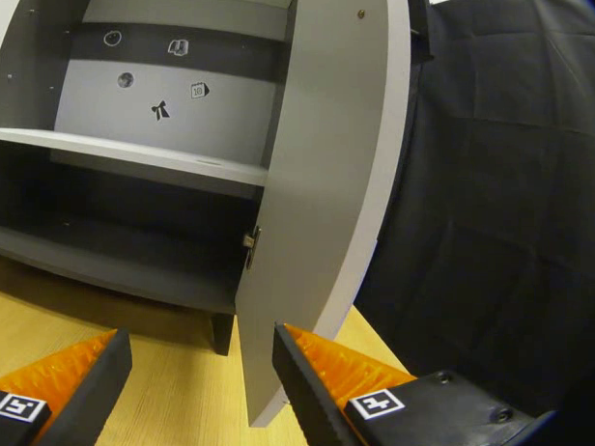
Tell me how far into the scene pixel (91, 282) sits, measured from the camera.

38.8 centimetres

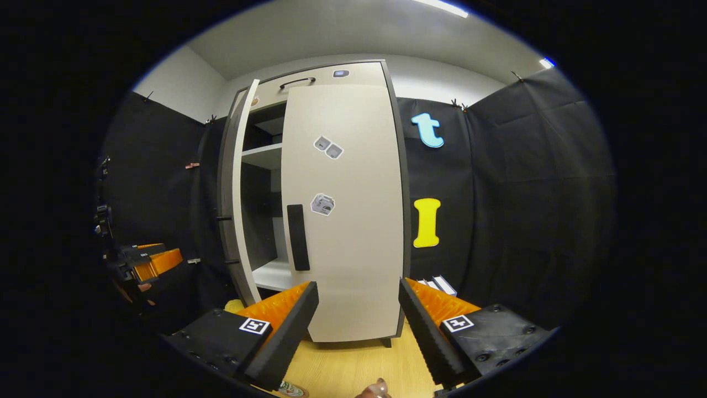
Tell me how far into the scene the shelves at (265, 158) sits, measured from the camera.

51.8 centimetres

